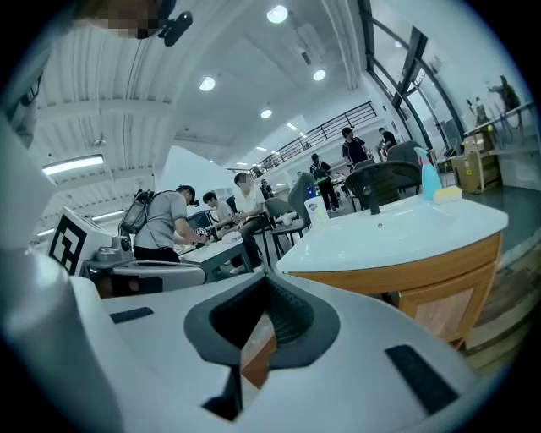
1. From this vantage point, how far off is the spot at (292, 131)?
5.64 meters.
2. Now find how far the spot at (167, 172) is from the spot at (225, 183).
1.96 meters.
3. Quick one: depth of the spot at (184, 145)?
4.94 meters.
4. What's the camera depth reading for the spot at (167, 172)?
2.59 meters.
5. With the spot at (210, 254) as zero, what's the depth of the spot at (303, 109)?
3.93 meters.
6. Can you tell how far the spot at (359, 154) is from the camera?
1.99 meters.
